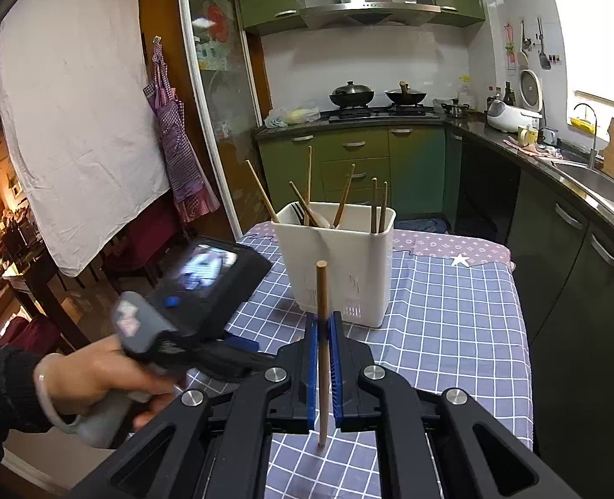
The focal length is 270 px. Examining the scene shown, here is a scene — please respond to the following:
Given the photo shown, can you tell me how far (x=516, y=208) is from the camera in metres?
0.786

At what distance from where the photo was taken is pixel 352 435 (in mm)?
232

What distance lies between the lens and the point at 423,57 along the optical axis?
158.8cm

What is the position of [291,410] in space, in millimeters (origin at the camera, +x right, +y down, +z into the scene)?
(-5, 45, 65)

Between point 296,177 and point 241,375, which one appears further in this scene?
point 296,177

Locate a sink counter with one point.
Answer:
[600, 181]

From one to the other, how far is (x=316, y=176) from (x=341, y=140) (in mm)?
314

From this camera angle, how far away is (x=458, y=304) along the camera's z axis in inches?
13.93

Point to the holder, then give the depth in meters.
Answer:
(342, 268), 0.309 meters

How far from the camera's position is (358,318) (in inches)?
13.99

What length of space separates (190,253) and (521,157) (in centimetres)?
105.0

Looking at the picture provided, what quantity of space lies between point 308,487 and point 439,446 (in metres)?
0.234

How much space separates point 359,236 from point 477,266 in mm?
295

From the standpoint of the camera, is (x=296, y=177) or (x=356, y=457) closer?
(x=356, y=457)

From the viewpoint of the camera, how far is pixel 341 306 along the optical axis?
13.92 inches

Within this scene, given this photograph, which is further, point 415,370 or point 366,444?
point 415,370

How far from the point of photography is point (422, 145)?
1541 mm

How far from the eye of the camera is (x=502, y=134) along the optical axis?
100.1cm

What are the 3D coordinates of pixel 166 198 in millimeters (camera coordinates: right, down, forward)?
(-833, -304, 1393)
